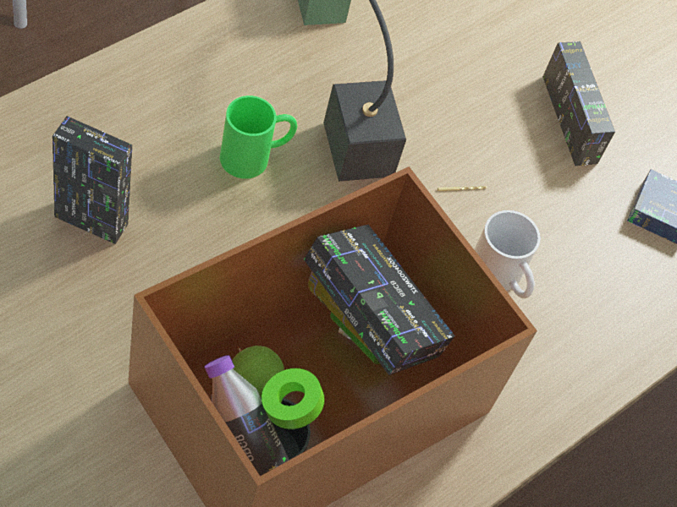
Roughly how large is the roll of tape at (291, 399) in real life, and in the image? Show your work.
True size ≈ 6.6 cm
Edge pixels: (266, 412), (319, 385)
Size in the image = sqrt((319 - 266)^2 + (412 - 385)^2) = 59 px
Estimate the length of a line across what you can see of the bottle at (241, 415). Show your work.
True size ≈ 4.6 cm
Edge pixels: (227, 425), (262, 403)
Size in the image = sqrt((262 - 227)^2 + (425 - 403)^2) = 41 px
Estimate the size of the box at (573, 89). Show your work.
True size ≈ 18.5 cm
Edge pixels: (556, 43), (599, 160)
Size in the image = sqrt((599 - 556)^2 + (160 - 43)^2) = 125 px
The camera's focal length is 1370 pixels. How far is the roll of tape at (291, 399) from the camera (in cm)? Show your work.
Depth = focal length * true size / size in the image = 1370 * 6.6 / 59 = 153.3 cm
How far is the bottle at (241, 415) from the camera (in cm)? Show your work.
Depth = focal length * true size / size in the image = 1370 * 4.6 / 41 = 153.7 cm
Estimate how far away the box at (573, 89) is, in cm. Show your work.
Depth = focal length * true size / size in the image = 1370 * 18.5 / 125 = 202.8 cm
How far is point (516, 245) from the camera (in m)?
1.875
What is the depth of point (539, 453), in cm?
173.8
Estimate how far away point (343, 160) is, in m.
1.873
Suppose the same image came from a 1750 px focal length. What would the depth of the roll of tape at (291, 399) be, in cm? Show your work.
Depth = focal length * true size / size in the image = 1750 * 6.6 / 59 = 195.8 cm
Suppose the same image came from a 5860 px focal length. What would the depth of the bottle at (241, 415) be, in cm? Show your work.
Depth = focal length * true size / size in the image = 5860 * 4.6 / 41 = 657.5 cm
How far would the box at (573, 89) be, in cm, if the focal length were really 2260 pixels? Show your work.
Depth = focal length * true size / size in the image = 2260 * 18.5 / 125 = 334.5 cm
